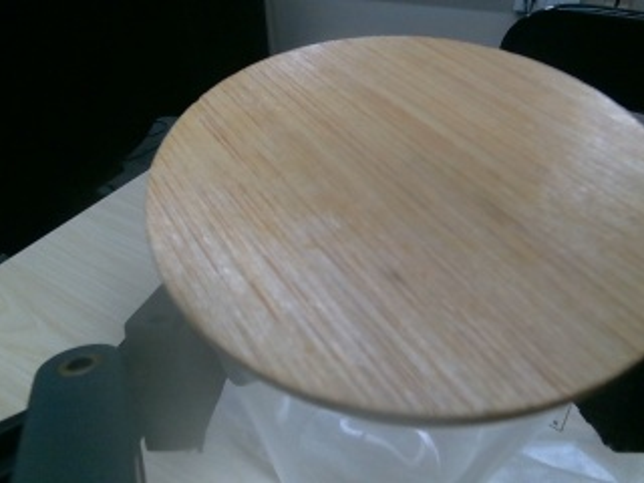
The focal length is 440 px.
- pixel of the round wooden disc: (423, 228)
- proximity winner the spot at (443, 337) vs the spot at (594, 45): The spot at (443, 337)
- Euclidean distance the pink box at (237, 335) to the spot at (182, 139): Not in the image
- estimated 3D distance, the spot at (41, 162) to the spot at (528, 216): 54.1 inches
